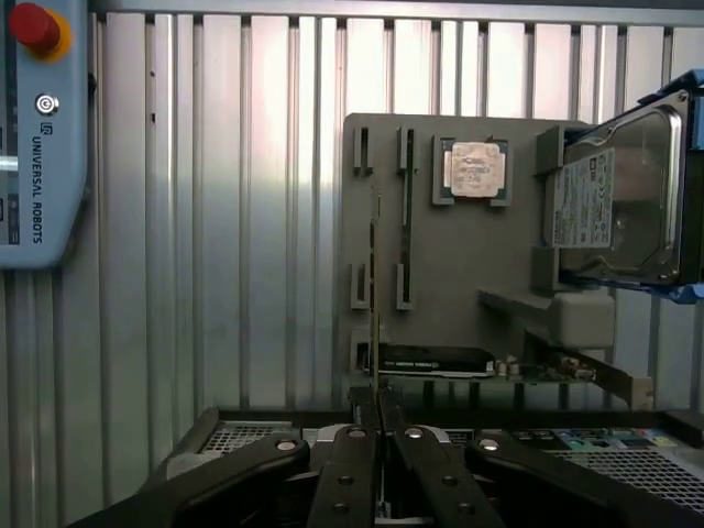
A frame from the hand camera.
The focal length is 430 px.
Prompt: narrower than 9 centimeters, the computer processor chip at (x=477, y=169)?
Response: Yes

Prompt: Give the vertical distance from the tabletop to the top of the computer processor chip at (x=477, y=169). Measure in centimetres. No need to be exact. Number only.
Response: 2

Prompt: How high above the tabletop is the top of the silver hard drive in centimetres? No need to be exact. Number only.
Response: 15

